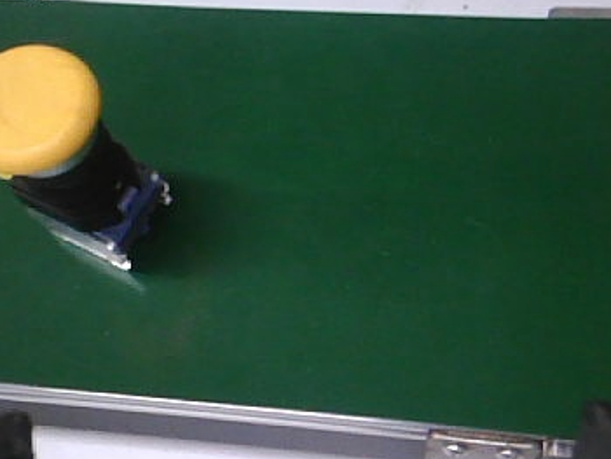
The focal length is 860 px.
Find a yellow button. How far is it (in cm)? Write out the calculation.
Position in the image: (30, 105)
Edge pixels: (27, 46), (27, 173)
Apparent size = 173 - 46 = 127 px
True size ≈ 3.4 cm
Depth = focal length * true size / apparent size = 860 * 3.4 / 127 = 23.0 cm
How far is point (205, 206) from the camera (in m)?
0.289
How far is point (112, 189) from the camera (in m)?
0.250
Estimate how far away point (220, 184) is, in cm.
29.2
